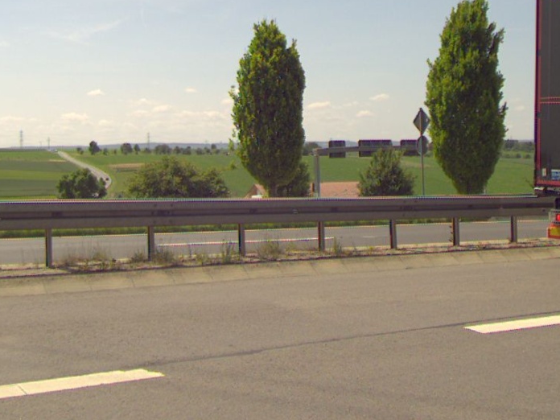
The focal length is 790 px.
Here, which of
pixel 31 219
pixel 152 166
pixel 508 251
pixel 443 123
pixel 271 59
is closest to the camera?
pixel 31 219

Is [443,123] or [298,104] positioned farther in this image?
[443,123]

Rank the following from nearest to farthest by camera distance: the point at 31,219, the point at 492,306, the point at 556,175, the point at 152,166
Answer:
the point at 492,306 < the point at 31,219 < the point at 556,175 < the point at 152,166

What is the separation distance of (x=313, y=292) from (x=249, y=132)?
22383 millimetres

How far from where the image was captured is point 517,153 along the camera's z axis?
11.5 meters

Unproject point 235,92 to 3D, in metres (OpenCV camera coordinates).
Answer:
(-1.80, -4.49, 31.03)

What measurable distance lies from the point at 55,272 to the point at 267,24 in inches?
921

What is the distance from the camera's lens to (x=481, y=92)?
115 ft

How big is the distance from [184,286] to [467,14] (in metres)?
29.7

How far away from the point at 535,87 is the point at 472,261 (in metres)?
2.57

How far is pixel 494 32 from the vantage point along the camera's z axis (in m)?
35.8

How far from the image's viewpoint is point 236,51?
30243mm

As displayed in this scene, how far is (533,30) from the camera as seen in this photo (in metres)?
11.6

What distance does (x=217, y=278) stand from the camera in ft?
30.5

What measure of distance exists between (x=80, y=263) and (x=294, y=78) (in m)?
22.8

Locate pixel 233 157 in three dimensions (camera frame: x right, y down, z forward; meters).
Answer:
(-1.91, -2.05, 31.89)

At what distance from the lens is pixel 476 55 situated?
34979mm

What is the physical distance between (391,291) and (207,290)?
1.98 metres

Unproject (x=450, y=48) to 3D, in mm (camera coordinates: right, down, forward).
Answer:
(7520, -6929, 35550)

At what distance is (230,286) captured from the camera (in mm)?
8516

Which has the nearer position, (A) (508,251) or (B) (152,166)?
(A) (508,251)

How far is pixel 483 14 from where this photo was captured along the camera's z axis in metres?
35.0
